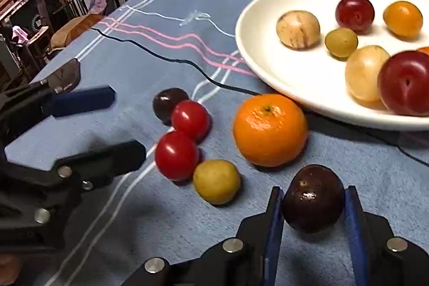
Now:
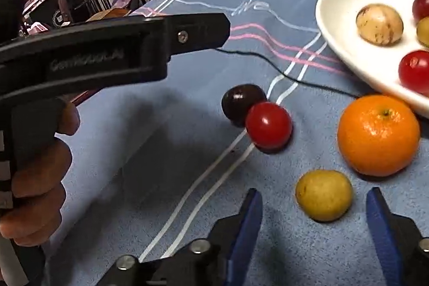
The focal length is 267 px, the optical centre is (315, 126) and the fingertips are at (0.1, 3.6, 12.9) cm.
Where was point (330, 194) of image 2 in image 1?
[215, 181]
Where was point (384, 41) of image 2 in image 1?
[300, 45]
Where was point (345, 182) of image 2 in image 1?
[230, 171]
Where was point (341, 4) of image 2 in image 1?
[268, 12]
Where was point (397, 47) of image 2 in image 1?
[314, 49]
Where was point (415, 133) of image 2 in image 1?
[299, 126]
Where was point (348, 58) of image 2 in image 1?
[250, 62]
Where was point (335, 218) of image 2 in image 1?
[226, 203]
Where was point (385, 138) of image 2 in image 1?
[263, 131]
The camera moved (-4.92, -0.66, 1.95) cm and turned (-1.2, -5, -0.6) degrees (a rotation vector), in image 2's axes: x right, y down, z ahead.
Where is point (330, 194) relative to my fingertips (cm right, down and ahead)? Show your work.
Match in image 1: (215, 181)
Lens distortion: too large to triangulate
Estimated depth: about 12.1 cm
Right of the camera = (x - centre x) * depth / focal length = (330 - 315) * 12.1 / 267 = 0.7 cm
Down from the camera = (y - centre y) * depth / focal length = (194 - 126) * 12.1 / 267 = 3.1 cm
Offset = (right, down, depth) - fingertips = (0.7, 3.1, 12.1) - (0.1, 3.6, 12.9) = (0.6, -0.5, -0.8) cm
Between the fingers? yes
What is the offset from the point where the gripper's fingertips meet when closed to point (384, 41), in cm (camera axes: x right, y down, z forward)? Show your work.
Match in image 1: (300, 45)
Lens distortion: too large to triangulate
Estimated depth: about 20.4 cm
Right of the camera: about 5.6 cm
Down from the camera: about -6.9 cm
Offset = (right, down, depth) - fingertips = (5.6, -6.9, 20.4) - (0.1, 3.6, 12.9) = (5.5, -10.5, 7.5) cm
Between the fingers? no
